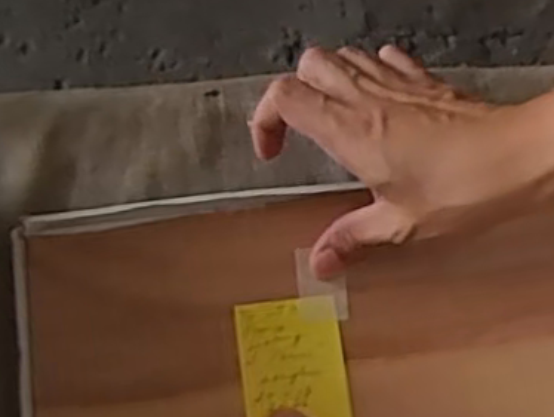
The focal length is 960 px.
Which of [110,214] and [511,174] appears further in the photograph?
[110,214]

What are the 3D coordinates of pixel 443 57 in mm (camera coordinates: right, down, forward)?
(241, -219, 1376)

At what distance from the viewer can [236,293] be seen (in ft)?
1.615

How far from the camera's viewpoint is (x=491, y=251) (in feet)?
1.638

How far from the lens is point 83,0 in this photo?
57.27 inches

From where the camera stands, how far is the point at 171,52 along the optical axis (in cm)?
140.8

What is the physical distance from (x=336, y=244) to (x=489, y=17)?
1.011 meters

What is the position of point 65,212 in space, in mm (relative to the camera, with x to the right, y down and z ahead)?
(-109, 2, 498)

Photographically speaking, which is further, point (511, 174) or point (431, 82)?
point (431, 82)

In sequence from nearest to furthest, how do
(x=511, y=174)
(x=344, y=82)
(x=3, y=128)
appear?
(x=511, y=174), (x=344, y=82), (x=3, y=128)

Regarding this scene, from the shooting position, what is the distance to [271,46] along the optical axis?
1406mm

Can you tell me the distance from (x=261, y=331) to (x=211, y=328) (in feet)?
0.084

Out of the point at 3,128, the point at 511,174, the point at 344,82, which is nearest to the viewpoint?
the point at 511,174

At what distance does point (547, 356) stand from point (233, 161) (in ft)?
0.630

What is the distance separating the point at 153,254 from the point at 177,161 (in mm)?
52

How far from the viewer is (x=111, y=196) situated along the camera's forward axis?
20.22 inches

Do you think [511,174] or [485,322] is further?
[485,322]

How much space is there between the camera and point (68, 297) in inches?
18.95

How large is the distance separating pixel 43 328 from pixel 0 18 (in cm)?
105.8

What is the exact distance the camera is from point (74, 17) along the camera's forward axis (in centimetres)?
144.3

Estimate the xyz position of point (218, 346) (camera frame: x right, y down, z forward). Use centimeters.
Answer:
(-2.9, 6.9, 48.2)

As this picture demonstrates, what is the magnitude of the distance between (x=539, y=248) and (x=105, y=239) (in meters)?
0.226

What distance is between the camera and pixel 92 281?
48.7 cm
